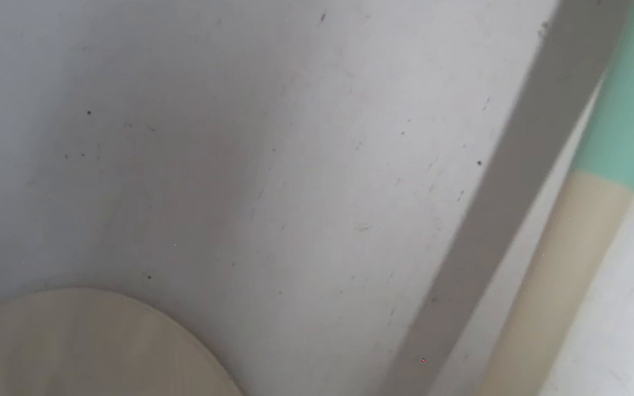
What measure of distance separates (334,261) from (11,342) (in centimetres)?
11.7

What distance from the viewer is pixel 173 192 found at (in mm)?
160

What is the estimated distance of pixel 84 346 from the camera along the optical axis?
0.17 metres

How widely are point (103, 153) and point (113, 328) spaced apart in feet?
0.17

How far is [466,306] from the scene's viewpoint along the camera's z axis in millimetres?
121

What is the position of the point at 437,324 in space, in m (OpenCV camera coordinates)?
(0.034, 0.033, 0.124)

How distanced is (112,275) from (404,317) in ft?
0.32

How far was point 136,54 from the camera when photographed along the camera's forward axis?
0.17 meters

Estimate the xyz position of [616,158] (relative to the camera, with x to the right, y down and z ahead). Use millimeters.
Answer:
(60, -8, 83)

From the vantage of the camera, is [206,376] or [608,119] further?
[206,376]

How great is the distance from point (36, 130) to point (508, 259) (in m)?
0.16

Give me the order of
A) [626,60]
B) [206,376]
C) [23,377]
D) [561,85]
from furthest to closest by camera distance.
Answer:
1. [23,377]
2. [206,376]
3. [561,85]
4. [626,60]

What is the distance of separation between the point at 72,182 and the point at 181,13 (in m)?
0.06

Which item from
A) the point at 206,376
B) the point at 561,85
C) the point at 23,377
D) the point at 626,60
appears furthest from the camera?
the point at 23,377

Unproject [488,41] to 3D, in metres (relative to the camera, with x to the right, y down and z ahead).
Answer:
(0.047, -0.040, 0.123)

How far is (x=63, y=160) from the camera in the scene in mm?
178

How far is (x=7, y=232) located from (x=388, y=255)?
13.3 centimetres

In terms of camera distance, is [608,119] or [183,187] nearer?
[608,119]

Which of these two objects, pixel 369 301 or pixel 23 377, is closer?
pixel 369 301

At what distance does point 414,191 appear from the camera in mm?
129

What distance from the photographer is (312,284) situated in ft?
0.46

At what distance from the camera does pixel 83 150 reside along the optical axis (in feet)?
0.57

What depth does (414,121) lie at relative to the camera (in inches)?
5.13
